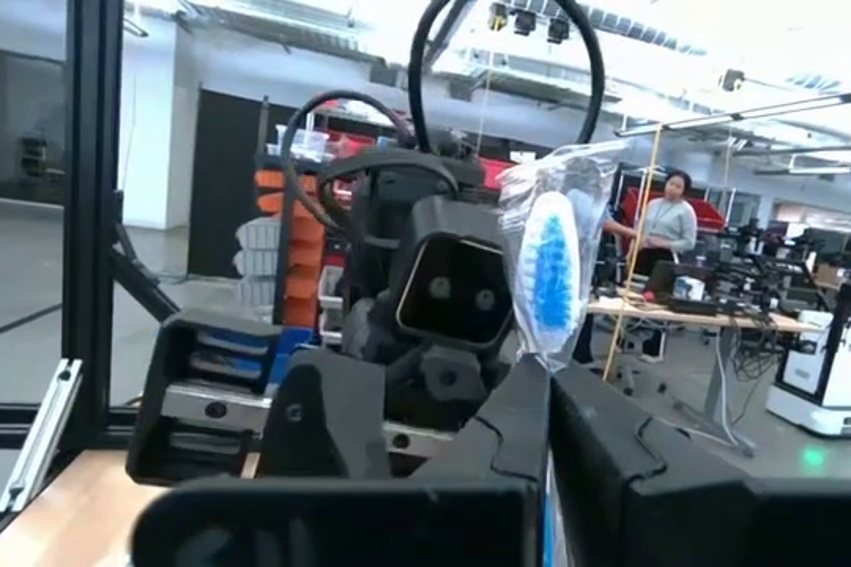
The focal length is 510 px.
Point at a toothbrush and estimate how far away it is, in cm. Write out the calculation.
Location: (547, 252)
Edge pixels: (548, 192), (548, 356)
Size in pixels = 356 − 192 = 164 px
Actual size ≈ 3.4 cm
Depth = focal length × actual size / size in pixels = 510 × 3.4 / 164 = 10.6 cm
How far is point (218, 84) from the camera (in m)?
4.844
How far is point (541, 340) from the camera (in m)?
0.102
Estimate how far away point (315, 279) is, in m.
2.492
